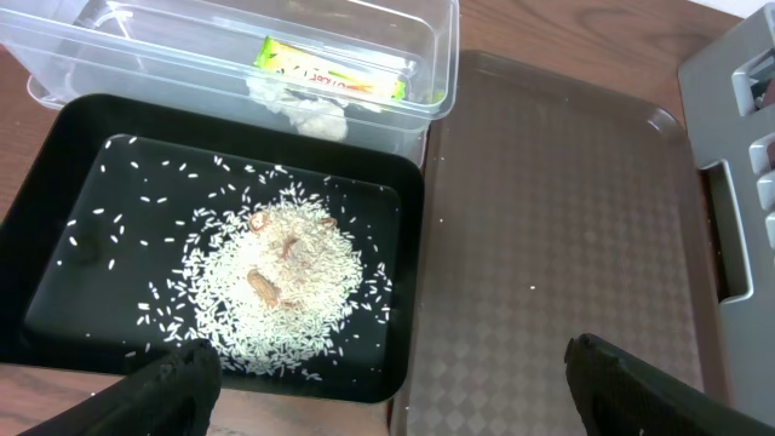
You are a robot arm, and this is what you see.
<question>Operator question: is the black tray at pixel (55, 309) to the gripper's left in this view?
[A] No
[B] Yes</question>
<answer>B</answer>
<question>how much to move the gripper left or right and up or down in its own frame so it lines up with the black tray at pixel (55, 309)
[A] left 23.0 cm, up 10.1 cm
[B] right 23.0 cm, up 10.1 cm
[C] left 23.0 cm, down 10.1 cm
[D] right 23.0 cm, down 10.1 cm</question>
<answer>C</answer>
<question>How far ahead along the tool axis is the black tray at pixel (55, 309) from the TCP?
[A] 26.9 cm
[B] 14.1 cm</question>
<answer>B</answer>
